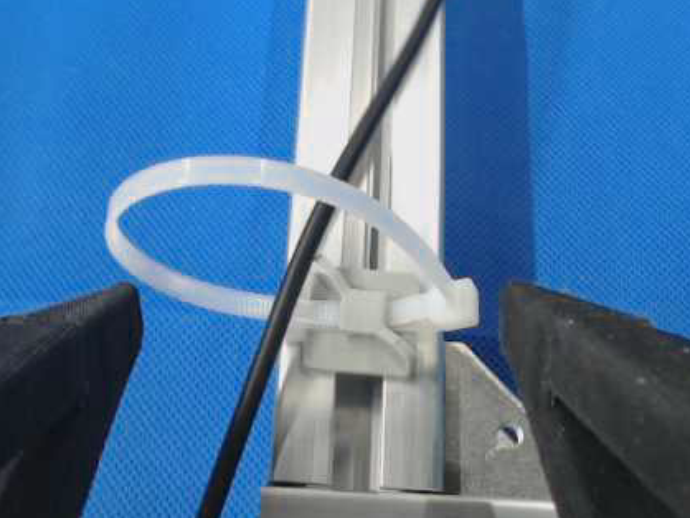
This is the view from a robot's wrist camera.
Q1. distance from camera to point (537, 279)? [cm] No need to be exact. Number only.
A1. 23

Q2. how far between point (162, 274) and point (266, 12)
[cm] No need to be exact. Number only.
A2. 11

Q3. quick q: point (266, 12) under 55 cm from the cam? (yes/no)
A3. yes

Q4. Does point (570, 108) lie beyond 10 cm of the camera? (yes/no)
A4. yes

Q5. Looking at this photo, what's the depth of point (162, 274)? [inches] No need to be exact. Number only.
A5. 7

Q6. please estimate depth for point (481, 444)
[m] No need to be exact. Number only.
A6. 0.19

